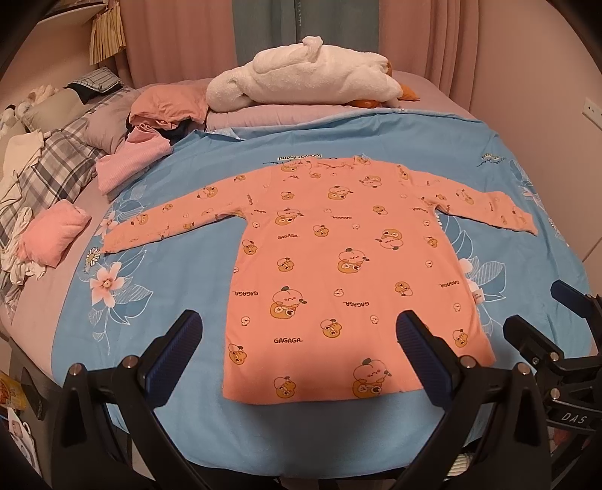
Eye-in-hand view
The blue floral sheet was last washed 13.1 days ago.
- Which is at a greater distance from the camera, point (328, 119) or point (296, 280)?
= point (328, 119)
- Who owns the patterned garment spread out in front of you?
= I can't tell from the photo.
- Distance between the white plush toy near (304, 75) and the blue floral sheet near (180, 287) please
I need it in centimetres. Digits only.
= 58.0
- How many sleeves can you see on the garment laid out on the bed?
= There are two sleeves.
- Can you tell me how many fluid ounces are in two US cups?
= Two US cups are 16 US fluid ounces.
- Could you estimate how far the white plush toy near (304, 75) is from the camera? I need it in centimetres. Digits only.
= 49.5
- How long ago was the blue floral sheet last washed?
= 13.1 days ago.
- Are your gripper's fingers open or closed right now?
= My gripper is open.
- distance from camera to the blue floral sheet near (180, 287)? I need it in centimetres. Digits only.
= 31.1
